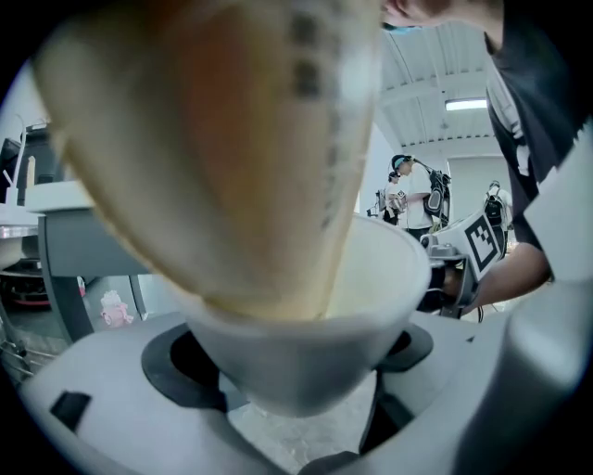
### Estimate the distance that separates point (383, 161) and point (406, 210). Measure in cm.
about 303 cm

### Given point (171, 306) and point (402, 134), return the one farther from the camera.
point (402, 134)

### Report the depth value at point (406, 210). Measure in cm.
about 100 cm

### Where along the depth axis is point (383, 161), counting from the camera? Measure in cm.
about 306 cm

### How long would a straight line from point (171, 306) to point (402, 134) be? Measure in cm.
about 421 cm

